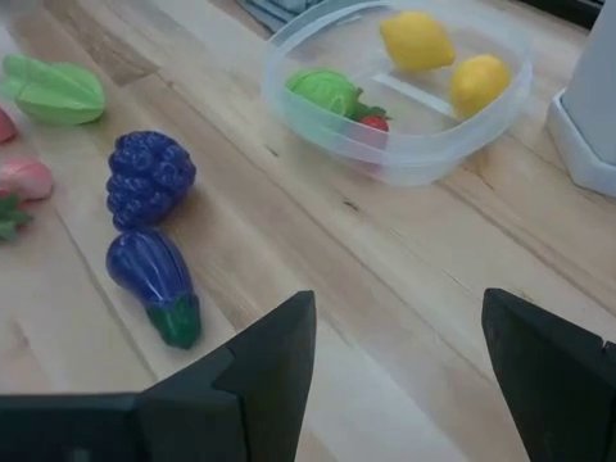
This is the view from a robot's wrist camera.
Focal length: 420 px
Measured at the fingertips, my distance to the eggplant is 16.2 cm.
